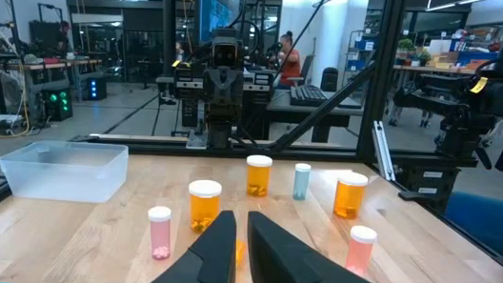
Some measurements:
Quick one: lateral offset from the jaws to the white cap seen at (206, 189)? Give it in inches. Left by 0.9 inches.
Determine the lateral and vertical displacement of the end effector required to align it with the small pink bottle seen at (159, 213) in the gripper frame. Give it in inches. Left by 2.9 inches, down by 4.4 inches.
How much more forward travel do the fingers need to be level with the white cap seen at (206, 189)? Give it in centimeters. 29.1 centimeters.
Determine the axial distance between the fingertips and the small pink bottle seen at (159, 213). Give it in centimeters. 22.4 centimeters.
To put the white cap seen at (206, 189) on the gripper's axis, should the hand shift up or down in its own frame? Down.
